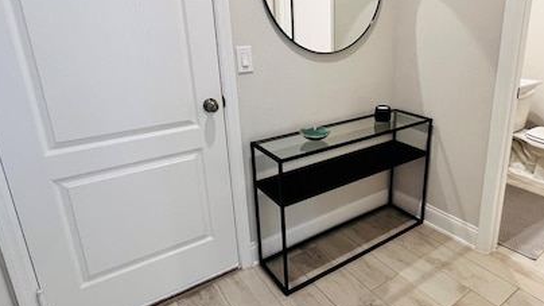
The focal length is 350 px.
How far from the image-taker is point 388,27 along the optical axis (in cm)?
202

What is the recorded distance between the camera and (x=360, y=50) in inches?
77.5

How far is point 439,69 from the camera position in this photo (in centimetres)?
185

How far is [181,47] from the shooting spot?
4.91 feet

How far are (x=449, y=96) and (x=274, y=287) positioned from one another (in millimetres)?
1393

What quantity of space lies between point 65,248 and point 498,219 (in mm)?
2068

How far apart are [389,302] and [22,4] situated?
1.85m

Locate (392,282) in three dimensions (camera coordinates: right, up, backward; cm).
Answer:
(62, -65, -176)

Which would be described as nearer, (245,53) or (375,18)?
(245,53)

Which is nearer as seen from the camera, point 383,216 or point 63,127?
point 63,127

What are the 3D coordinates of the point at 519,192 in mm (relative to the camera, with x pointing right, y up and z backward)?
(1887, -302, -2433)

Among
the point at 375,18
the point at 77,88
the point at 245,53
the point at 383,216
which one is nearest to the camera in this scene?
the point at 77,88

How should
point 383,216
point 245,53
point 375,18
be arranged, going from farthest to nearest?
point 383,216 → point 375,18 → point 245,53

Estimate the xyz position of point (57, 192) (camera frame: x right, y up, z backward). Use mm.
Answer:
(-779, -136, -1467)

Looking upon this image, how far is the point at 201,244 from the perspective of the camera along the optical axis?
5.99ft

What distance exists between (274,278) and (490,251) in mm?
1219

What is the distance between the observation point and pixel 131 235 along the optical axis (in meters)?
1.64

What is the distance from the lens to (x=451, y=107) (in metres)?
1.84

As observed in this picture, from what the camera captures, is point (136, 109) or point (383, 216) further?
point (383, 216)

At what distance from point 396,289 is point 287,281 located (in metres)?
0.54

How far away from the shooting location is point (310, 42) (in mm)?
1785

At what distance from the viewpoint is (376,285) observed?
1.76 m

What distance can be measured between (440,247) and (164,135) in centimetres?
162
